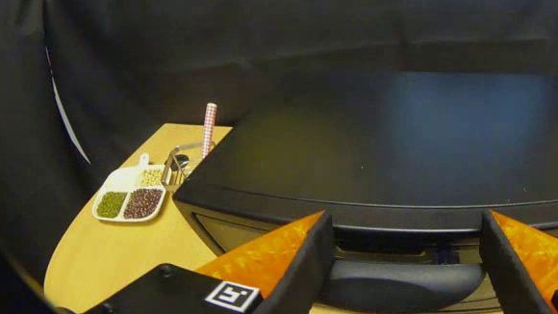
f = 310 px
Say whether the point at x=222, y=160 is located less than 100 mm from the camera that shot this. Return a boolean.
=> false
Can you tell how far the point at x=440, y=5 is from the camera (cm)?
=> 39.5 cm
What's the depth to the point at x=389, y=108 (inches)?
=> 9.3 in
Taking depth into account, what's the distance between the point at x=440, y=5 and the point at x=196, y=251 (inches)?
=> 22.0 in
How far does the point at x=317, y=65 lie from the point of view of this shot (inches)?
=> 20.2 in
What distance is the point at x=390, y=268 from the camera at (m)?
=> 0.126 m
